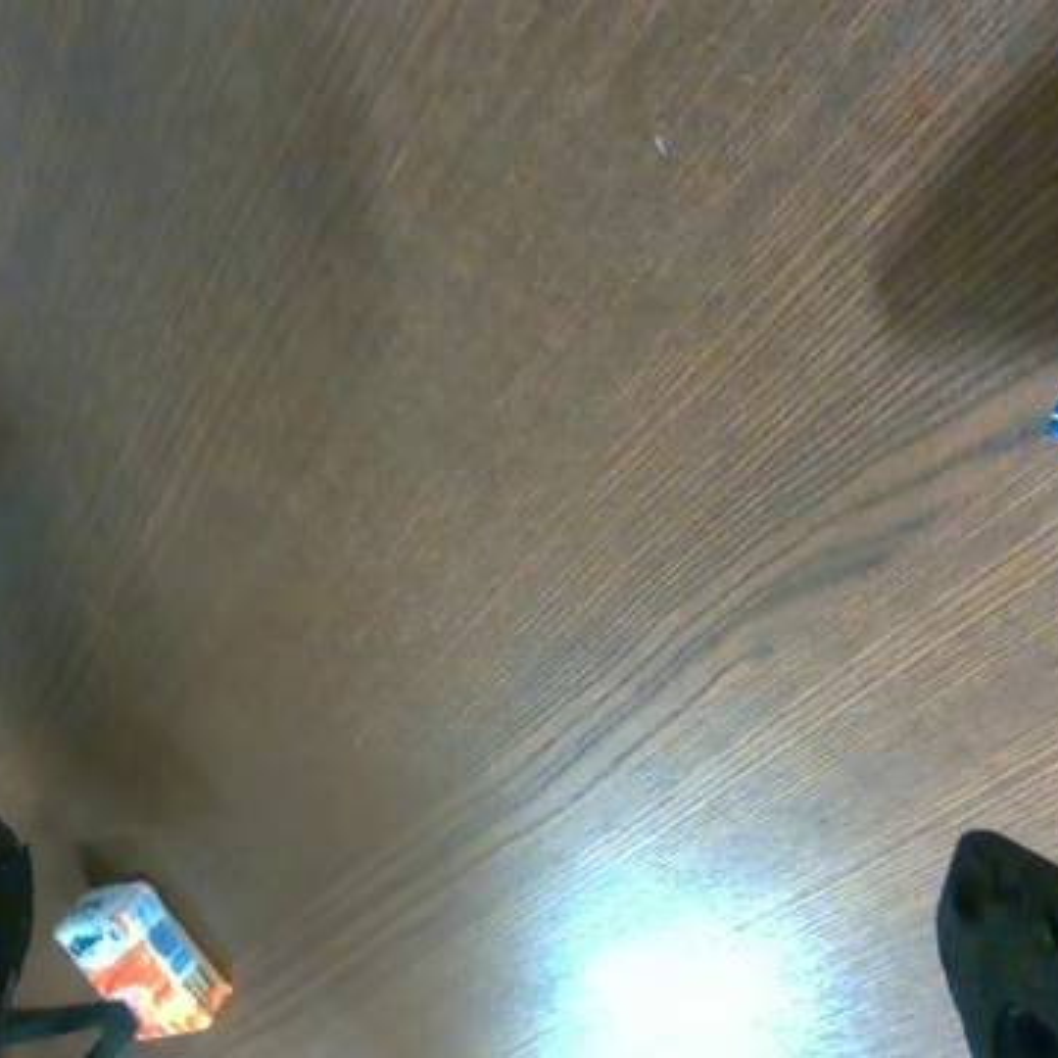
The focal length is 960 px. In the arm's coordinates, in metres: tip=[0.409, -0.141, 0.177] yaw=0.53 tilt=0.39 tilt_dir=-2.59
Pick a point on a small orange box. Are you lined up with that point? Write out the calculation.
Small orange box: pixel (133, 953)
Where the gripper would land: (754, 387)
Gap right in the image ≈ -0.237 m
Gap up in the image ≈ -0.288 m
Image right, in the arm's axes = (cos(yaw), sin(yaw)) = (cos(0.53), sin(0.53)) = (0.863, 0.506)
Image up, in the arm's axes = (-sin(yaw), cos(yaw)) = (-0.506, 0.863)
Move = gap right · image right + gap up · image up = -0.237 · (0.863, 0.506) + (-0.288) · (-0.506, 0.863) = (-0.059, -0.368) m
New position = tip + move = (0.409, -0.141) + (-0.059, -0.368) = (0.350, -0.509) m
Length of the move = √((-0.059)² + (-0.368)²) = 0.373 m
Lined up (within 0.02 m)? 0.373 ≥ 0.02, so no
